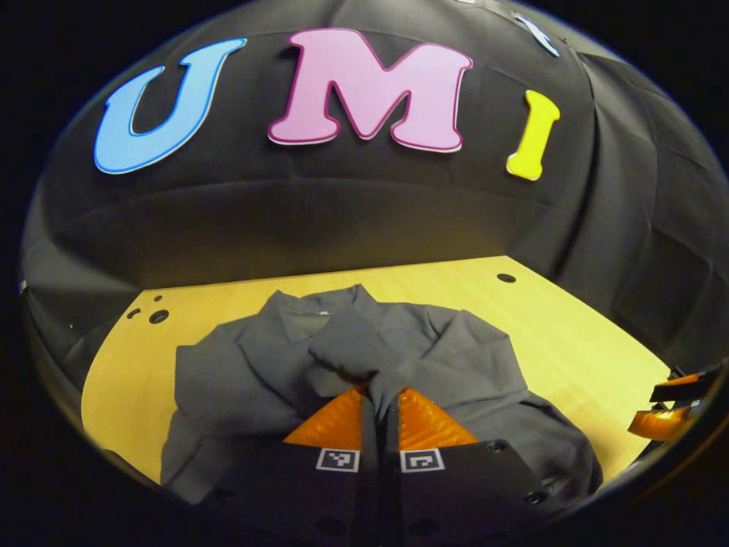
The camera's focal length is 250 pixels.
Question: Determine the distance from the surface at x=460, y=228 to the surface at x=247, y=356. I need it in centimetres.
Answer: 52.7 cm.

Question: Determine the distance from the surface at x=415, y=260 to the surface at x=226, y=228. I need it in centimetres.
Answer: 43.1 cm.

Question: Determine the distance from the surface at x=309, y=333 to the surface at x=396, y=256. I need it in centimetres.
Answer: 29.3 cm.

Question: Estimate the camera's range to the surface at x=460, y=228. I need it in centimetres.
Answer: 53.7 cm.

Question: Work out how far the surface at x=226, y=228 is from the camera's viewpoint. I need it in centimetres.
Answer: 41.1 cm.

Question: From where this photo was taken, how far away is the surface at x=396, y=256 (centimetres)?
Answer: 55.4 cm.

